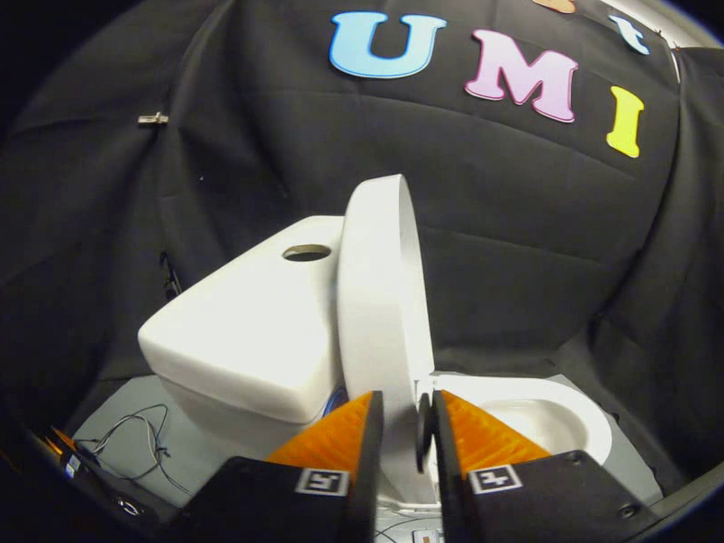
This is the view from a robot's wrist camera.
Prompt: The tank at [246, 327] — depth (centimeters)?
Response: ~17.8 centimeters.

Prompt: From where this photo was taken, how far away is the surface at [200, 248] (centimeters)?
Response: ~97.9 centimeters.

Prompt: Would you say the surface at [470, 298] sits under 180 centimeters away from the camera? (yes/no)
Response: Yes.

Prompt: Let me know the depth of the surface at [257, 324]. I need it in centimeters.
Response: ~18.2 centimeters.

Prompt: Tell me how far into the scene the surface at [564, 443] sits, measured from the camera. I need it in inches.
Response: ~16.3 inches.

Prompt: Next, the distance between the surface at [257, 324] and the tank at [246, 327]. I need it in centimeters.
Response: ~0.8 centimeters.

